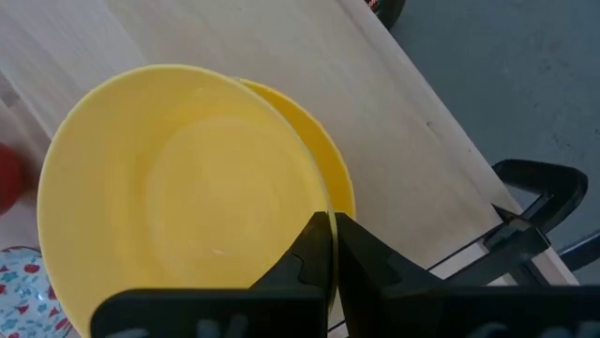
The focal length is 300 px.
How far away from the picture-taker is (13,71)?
0.661 feet

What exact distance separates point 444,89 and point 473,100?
0.107 m

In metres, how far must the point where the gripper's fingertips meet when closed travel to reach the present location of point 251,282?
0.061

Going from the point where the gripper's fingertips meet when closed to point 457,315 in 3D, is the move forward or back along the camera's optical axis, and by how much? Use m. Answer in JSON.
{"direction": "back", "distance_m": 0.072}

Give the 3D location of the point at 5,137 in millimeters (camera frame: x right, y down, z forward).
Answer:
(-377, -44, 383)

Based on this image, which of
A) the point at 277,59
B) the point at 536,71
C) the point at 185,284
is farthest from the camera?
the point at 536,71

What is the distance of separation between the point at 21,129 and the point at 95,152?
365 millimetres

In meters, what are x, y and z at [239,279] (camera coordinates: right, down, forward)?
(-0.031, 0.052, 0.148)

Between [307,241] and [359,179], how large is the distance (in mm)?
95

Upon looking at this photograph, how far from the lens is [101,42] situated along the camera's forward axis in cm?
18.9

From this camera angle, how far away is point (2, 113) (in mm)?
381

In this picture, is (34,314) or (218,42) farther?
(34,314)

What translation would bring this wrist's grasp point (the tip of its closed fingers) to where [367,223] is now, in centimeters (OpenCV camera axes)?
(2.6, 1.1, 6.3)

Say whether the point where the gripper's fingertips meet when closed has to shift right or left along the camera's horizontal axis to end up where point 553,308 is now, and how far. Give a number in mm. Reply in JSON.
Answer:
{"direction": "right", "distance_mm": 20}

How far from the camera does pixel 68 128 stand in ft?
0.381

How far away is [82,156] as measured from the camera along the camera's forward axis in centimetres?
12.6

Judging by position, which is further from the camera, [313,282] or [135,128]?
[135,128]

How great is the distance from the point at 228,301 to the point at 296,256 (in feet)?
0.123

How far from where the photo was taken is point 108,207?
142 millimetres

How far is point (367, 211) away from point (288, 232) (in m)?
0.053

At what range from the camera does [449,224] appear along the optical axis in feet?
0.540

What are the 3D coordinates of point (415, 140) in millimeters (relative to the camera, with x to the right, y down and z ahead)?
(61, -17, 163)

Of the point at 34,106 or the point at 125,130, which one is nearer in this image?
the point at 125,130

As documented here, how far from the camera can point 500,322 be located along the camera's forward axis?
0.037 metres

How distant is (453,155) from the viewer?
0.162m

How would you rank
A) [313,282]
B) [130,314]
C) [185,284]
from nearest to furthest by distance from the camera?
[130,314] → [313,282] → [185,284]

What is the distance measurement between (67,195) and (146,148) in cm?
3.7
